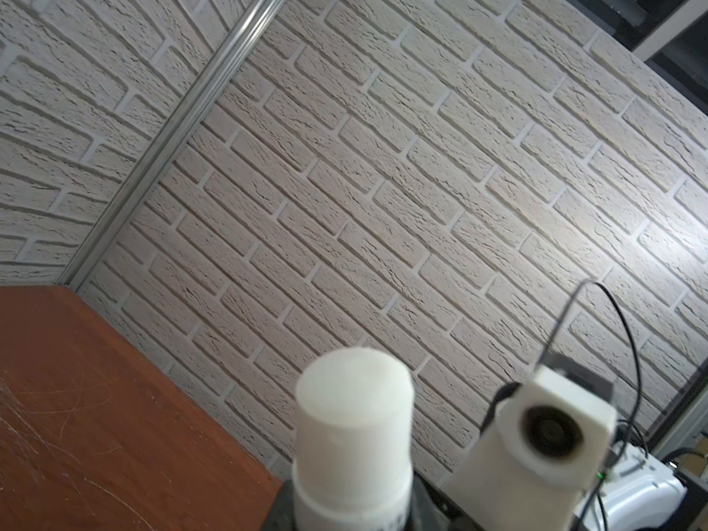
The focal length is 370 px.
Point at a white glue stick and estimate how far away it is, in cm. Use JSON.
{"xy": [355, 395], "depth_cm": 7.0}
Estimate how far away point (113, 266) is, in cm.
72.3
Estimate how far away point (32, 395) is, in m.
0.448
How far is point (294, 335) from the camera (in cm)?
70.1
